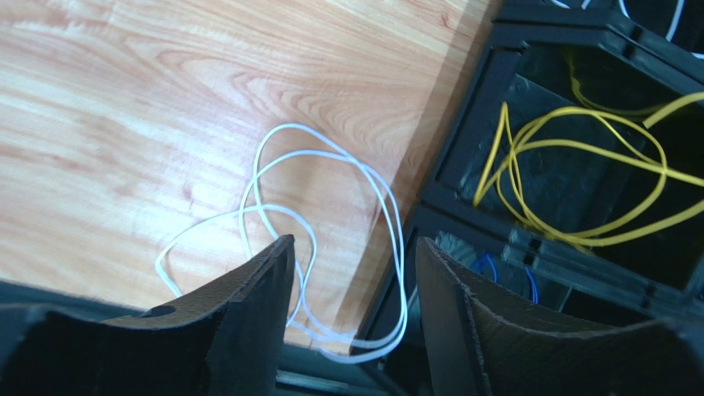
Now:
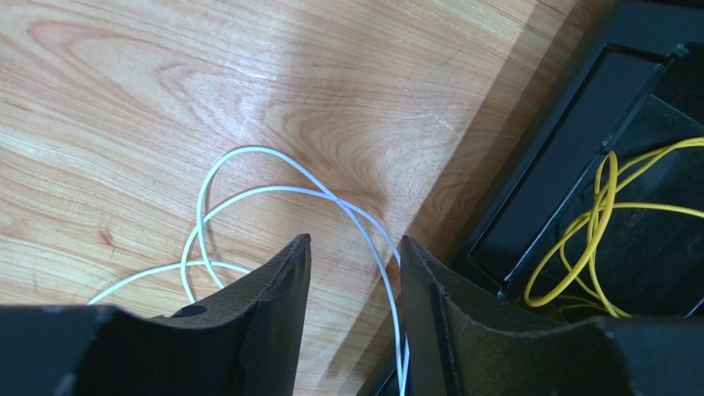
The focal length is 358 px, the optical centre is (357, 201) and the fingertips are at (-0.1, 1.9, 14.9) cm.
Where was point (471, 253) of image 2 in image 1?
[435, 178]
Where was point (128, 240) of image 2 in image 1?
[203, 194]
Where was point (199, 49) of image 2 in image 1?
[258, 63]
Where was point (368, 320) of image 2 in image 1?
[372, 254]
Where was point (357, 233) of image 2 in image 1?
[359, 184]
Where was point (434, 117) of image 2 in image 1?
[403, 102]
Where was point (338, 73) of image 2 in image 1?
[342, 76]
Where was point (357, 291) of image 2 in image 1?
[362, 230]
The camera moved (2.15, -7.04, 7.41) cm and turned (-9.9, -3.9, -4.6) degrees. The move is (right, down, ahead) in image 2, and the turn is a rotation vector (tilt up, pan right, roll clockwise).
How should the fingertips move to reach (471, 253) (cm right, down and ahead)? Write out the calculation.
Match in image 1: (435, 178)
Lens distortion: small
Without the rotation = (435, 178) rotated by (9.9, 3.9, 4.6) degrees = (468, 121)
Shift in y = 121 − 253 = -132 px
Pixels from centre = 121 − 201 = -80 px
Depth = (focal length × move down − pixels from centre × move ahead) / shift = (358 × (-7.04) − (-80) × 7.41) / (-132) = (-2520.32 − (-592.8)) / (-132) = -1927.52 / (-132) = 14.6 cm
Right of the camera = (x − centre x) × depth / focal length = (471 − 357) × 14.6 / 358 = 4.6 cm
Down from the camera = (y − centre y) × depth / focal length = (253 − 201) × 14.6 / 358 = 2.1 cm
Offset = (right, down, depth) − fingertips = (4.6, 2.1, 14.6) − (-0.1, 1.9, 14.9) = (4.7, 0.2, -0.3) cm
Would closing now pinch that exact spot? maybe
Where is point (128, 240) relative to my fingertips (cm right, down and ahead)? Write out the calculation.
Match in image 1: (203, 194)
Lens distortion: small
Without the rotation = (203, 194) rotated by (9.9, 3.9, 4.6) degrees = (232, 121)
Shift in y = 121 − 240 = -119 px
Pixels from centre = 121 − 201 = -80 px
Depth = (focal length × move down − pixels from centre × move ahead) / shift = (358 × (-7.04) − (-80) × 7.41) / (-119) = (-2520.32 − (-592.8)) / (-119) = -1927.52 / (-119) = 16.2 cm
Right of the camera = (x − centre x) × depth / focal length = (128 − 357) × 16.2 / 358 = -10.4 cm
Down from the camera = (y − centre y) × depth / focal length = (240 − 201) × 16.2 / 358 = 1.8 cm
Offset = (right, down, depth) − fingertips = (-10.4, 1.8, 16.2) − (-0.1, 1.9, 14.9) = (-10.3, -0.1, 1.3) cm
Would closing now pinch that exact spot? no
